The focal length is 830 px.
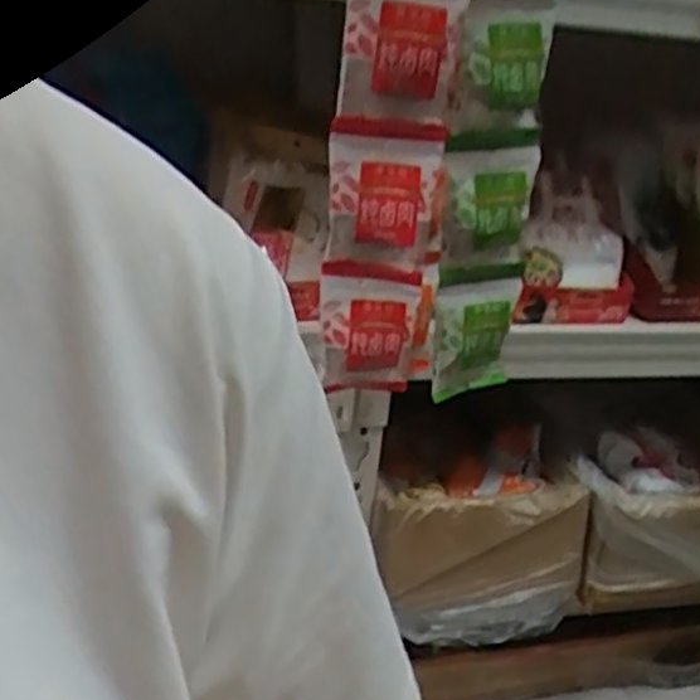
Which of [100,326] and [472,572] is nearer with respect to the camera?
[100,326]

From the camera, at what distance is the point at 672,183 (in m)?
1.059

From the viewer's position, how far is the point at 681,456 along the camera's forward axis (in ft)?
4.066

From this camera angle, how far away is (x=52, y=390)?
17.3 centimetres

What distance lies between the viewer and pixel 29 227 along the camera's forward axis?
171mm

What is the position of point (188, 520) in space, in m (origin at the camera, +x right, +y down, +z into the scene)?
(-0.036, 0.038, 0.184)

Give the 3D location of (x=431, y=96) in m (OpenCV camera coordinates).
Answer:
(0.062, -0.192, 0.632)

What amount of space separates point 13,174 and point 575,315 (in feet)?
2.812

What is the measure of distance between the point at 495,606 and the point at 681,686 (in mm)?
418

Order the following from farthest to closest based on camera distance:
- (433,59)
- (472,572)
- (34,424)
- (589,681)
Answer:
(589,681) → (472,572) → (433,59) → (34,424)

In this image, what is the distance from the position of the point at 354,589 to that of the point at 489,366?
579 millimetres

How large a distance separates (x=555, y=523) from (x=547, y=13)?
0.599m

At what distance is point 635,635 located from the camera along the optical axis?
1.137 meters

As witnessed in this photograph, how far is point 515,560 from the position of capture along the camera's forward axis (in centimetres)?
99.8

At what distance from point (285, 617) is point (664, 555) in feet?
2.924

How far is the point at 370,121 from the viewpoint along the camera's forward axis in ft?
2.143

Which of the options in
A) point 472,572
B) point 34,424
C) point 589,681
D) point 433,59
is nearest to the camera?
point 34,424

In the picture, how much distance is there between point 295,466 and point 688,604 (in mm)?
1048

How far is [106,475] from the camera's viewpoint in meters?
0.173

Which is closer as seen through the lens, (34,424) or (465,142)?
(34,424)

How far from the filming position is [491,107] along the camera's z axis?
67.0cm

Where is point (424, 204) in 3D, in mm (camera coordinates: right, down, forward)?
(62, -120, 686)

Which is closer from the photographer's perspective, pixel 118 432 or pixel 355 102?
pixel 118 432
